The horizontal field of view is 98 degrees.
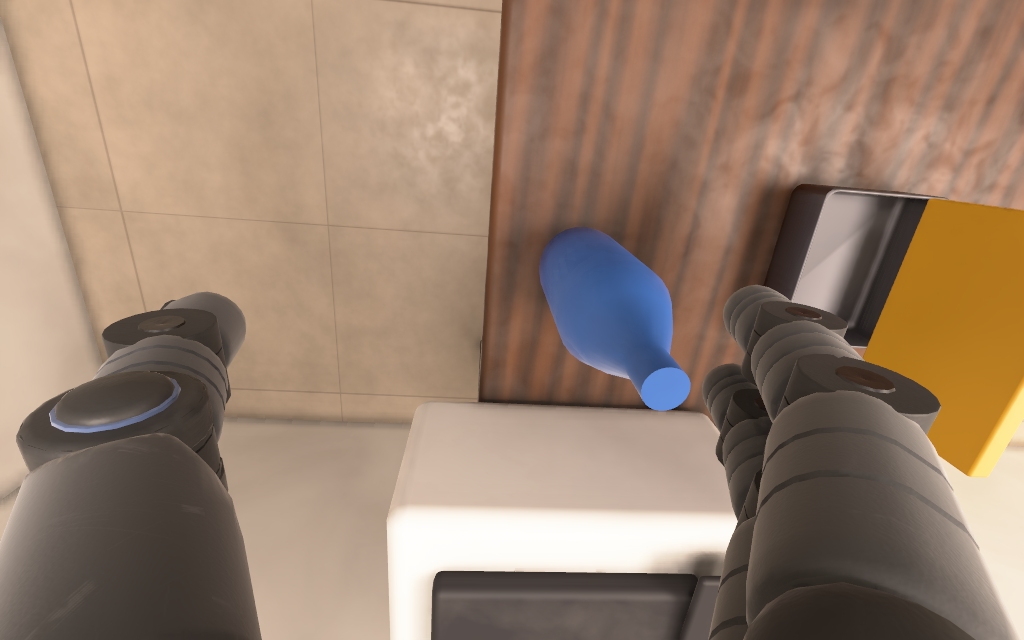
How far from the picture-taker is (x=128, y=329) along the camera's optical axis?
0.113m

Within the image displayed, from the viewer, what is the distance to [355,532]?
1000 mm

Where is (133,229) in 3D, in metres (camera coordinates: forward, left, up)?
(1.126, 0.955, 0.228)

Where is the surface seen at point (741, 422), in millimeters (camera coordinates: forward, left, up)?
(132, -68, -30)

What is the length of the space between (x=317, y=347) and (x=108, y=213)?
587 millimetres

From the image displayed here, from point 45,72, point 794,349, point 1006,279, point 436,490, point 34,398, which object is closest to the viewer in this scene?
point 794,349

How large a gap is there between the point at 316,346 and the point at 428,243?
44.7 centimetres

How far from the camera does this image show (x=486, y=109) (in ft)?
3.492

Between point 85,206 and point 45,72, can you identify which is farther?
point 85,206

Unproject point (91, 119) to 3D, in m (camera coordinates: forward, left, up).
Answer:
(1.030, 0.970, 0.462)

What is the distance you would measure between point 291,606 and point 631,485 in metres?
0.787

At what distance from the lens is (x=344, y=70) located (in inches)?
40.11

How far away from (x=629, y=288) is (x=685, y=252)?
202mm

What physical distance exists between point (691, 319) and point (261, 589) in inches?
36.81

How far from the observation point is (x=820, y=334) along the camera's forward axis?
0.108 metres

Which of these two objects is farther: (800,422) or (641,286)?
(641,286)

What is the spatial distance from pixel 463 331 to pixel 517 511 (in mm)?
943

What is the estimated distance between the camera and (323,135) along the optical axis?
3.502 ft

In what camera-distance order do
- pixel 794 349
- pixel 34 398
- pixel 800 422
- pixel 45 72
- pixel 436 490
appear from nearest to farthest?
pixel 800 422 < pixel 794 349 < pixel 436 490 < pixel 45 72 < pixel 34 398

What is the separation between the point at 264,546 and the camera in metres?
0.949

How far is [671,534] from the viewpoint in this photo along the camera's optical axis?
357mm

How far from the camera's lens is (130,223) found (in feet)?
3.676

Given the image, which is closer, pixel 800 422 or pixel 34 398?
pixel 800 422
